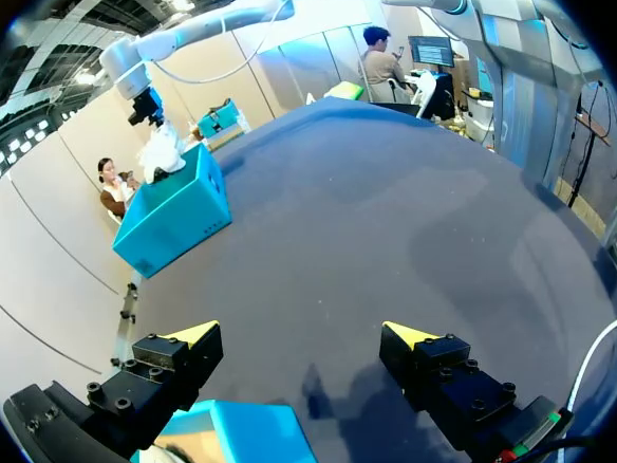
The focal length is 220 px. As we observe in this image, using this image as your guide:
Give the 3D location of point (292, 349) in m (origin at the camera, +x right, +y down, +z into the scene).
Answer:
(-0.021, 0.158, 0.270)

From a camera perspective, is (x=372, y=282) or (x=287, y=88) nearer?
(x=372, y=282)

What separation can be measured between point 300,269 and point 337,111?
0.72 metres

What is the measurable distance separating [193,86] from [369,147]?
225.4 cm

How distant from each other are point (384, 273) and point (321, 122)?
0.67 meters

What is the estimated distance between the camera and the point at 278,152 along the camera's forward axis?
692mm

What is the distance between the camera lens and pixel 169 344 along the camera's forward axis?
0.214 ft

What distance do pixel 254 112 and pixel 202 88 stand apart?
656 mm

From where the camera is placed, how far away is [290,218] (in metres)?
0.45

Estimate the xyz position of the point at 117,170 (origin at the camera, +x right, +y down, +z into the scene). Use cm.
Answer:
(-209.8, -70.7, 173.4)

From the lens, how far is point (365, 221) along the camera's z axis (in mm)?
381

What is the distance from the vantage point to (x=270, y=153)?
2.325 ft

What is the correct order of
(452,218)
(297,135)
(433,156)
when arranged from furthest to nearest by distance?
1. (297,135)
2. (433,156)
3. (452,218)

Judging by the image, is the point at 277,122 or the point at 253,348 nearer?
the point at 253,348

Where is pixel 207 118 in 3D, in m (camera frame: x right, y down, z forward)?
(-0.770, -0.880, 1.445)

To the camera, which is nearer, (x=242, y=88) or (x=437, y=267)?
(x=437, y=267)

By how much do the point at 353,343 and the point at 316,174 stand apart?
15.37 inches

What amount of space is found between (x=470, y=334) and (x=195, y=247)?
56.7cm

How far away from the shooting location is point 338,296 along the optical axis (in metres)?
0.30

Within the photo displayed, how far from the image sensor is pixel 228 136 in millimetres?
1596

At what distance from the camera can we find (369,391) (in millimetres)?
203

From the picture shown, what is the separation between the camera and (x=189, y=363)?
0.221 feet

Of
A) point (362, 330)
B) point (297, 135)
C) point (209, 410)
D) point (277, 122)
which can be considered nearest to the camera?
point (209, 410)
